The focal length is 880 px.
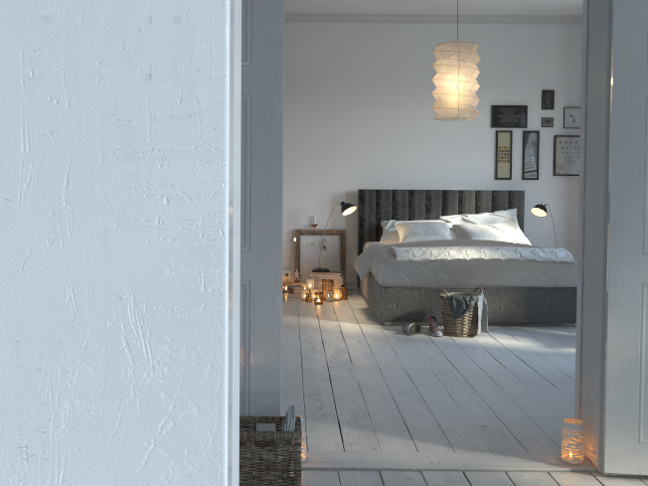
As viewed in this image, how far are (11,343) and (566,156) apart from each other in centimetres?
918

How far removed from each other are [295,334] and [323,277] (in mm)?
2139

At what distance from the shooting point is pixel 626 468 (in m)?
3.53

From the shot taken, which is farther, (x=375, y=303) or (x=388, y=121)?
(x=388, y=121)

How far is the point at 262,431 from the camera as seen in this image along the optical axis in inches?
124

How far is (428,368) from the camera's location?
5487mm

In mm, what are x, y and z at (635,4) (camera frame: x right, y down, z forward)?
(1191, -914, 3392)

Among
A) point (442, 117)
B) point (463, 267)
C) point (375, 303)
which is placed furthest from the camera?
point (375, 303)

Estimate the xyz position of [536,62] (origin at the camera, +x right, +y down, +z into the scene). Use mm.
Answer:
(2169, -1853, 9053)

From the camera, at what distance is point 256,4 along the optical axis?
131 inches

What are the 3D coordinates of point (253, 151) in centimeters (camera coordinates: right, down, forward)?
(-27, -35, 338)

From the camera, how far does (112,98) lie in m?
0.38

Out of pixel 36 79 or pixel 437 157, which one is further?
pixel 437 157

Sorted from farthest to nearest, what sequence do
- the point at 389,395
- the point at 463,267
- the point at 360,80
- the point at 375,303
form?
the point at 360,80 > the point at 375,303 > the point at 463,267 > the point at 389,395

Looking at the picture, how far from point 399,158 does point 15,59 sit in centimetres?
878

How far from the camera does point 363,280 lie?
8531 millimetres

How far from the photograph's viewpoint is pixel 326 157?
904 centimetres

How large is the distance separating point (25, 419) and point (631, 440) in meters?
3.47

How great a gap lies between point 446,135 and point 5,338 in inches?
349

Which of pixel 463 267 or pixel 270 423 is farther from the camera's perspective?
pixel 463 267

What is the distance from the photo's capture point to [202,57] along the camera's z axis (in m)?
0.38

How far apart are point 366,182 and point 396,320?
8.01 ft

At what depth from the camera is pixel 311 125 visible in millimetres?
9013
